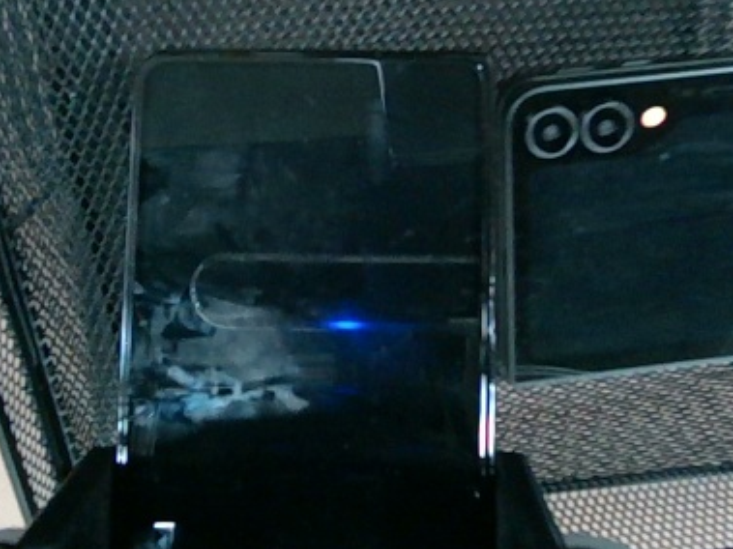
Determine whether the long black slab phone at (310,302) is positioned at a distance of less than 87 mm from the camera.
Answer: No
which is nearer, the point at (16,300) or the point at (151,325)
Answer: The point at (151,325) is nearer the lens.
Quick one: how much further out is the point at (577,304) than the point at (401,292)?
Answer: Approximately 50 mm.
